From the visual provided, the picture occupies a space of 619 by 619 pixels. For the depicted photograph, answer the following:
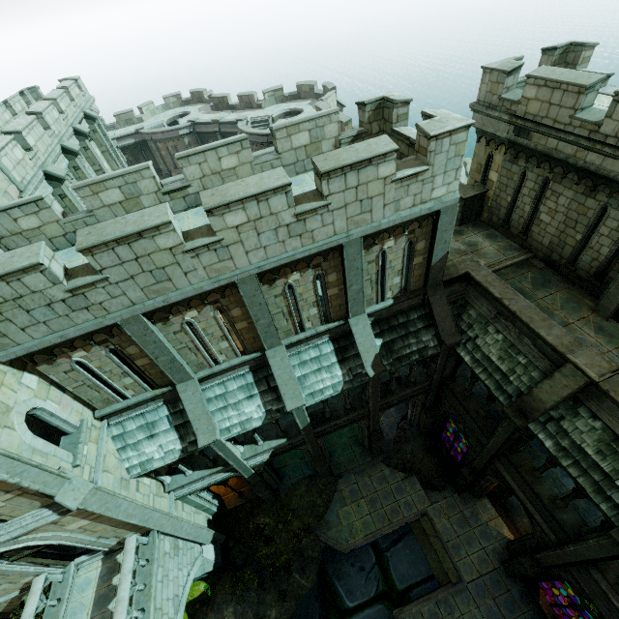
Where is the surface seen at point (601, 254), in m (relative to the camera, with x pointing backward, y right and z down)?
(-10.45, 9.84, -1.84)

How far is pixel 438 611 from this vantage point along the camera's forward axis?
13711 mm

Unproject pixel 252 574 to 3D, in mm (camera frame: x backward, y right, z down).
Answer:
(-15352, -2806, 13121)

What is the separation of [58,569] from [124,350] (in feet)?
30.2

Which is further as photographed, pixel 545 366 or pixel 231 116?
pixel 231 116

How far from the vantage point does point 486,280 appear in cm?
1162

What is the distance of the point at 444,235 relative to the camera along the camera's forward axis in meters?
10.0

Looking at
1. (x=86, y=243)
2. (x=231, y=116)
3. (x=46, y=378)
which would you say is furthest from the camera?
(x=231, y=116)

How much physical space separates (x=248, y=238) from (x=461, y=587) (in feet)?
58.7

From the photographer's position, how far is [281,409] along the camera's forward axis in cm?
1173

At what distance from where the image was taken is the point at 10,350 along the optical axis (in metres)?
7.62

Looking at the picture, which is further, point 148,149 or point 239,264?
point 148,149

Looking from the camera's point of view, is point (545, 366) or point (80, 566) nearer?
point (545, 366)

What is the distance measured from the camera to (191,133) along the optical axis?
115ft

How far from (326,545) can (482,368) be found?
12.4m

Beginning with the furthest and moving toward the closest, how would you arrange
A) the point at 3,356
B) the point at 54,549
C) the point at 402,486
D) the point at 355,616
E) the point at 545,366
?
the point at 402,486 > the point at 355,616 > the point at 54,549 > the point at 545,366 > the point at 3,356

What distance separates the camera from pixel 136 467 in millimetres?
11070

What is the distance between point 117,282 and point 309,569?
1658 cm

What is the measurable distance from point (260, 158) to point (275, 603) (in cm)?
1961

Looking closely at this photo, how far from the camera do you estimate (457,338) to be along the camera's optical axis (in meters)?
11.7

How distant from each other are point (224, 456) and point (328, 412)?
462cm

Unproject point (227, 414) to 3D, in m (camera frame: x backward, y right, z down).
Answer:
(-11.43, -3.02, 3.88)

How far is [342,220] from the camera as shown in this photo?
8336 mm
